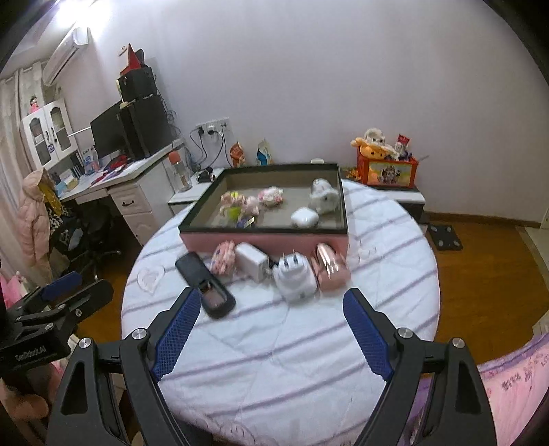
Distance between the round white striped table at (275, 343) and the white plug adapter at (296, 279) please approximately 0.082 m
Distance between the black remote at (206, 285) and the pink box at (264, 241) please approximately 0.109 m
Distance between the red toy box at (386, 170) and the white desk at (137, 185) please approximately 1.304 m
Distance between the pink packet at (224, 258) and the white charger block at (252, 261) please approximately 0.043 m
